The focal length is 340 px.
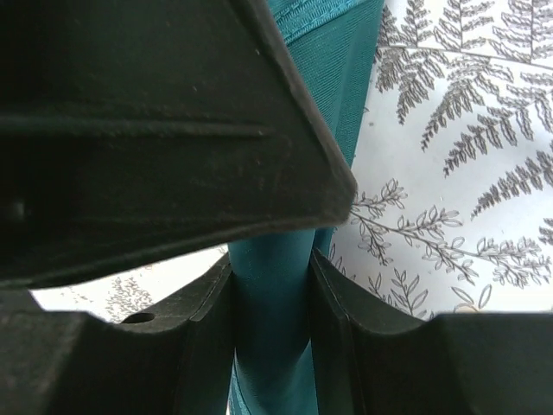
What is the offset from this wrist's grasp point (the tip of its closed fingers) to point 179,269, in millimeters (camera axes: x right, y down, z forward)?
(-57, 15, 52)

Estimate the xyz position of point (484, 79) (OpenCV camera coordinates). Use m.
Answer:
(0.071, -0.045, 0.115)

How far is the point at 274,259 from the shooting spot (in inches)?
4.45

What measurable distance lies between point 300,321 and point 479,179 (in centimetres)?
8.3

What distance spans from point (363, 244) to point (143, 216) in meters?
0.103

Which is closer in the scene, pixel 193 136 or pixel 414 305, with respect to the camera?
pixel 193 136

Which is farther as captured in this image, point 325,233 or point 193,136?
point 325,233

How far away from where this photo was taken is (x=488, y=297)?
0.409 ft

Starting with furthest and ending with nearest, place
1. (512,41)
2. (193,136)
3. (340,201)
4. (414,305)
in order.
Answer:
(414,305), (512,41), (340,201), (193,136)

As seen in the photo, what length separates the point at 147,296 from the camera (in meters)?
0.220

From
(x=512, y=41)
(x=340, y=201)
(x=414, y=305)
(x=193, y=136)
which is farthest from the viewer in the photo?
(x=414, y=305)

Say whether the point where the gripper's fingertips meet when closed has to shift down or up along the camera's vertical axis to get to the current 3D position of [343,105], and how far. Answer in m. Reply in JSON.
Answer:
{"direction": "up", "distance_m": 0.059}

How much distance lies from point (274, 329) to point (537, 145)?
0.109 m

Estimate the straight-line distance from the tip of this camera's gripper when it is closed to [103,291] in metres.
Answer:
0.161

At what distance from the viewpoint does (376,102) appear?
0.133m

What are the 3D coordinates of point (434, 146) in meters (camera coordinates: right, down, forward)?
(0.058, -0.024, 0.126)

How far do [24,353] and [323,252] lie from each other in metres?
0.127

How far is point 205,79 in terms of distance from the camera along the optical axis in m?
0.058

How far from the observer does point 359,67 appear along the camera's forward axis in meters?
0.126

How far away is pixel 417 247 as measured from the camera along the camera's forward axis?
0.440ft

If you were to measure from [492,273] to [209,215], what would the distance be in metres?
0.110

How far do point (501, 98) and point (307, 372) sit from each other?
129 millimetres

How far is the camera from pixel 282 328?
0.407 ft

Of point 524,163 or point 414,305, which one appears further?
point 414,305

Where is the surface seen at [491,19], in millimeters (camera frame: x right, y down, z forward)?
(71, -64, 111)

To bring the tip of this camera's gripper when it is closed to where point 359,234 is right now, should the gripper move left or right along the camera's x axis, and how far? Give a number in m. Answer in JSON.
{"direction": "right", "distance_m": 0.037}

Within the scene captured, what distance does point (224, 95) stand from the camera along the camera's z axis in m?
0.061
